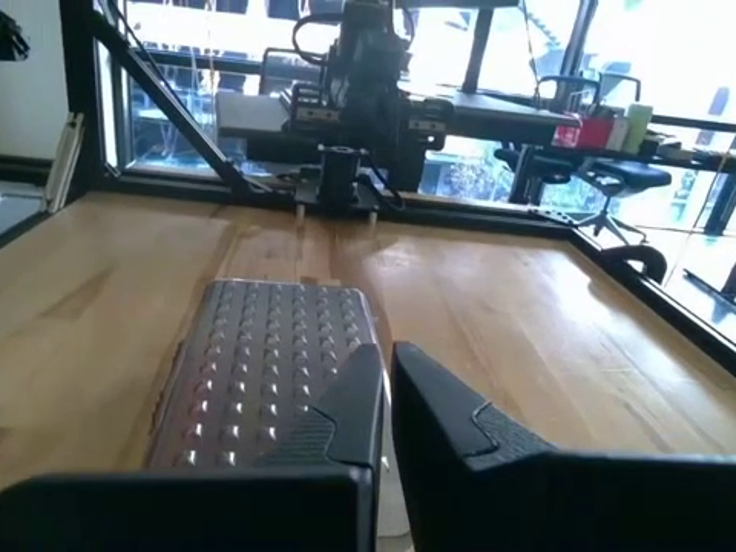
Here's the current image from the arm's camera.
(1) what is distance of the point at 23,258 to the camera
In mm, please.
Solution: 472mm.
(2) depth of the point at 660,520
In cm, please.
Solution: 3.7cm.
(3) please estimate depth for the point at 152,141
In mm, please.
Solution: 734mm.
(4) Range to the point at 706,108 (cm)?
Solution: 323.4cm.
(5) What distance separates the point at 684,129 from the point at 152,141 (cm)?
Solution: 349.1cm.
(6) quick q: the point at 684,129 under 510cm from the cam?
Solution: Yep.
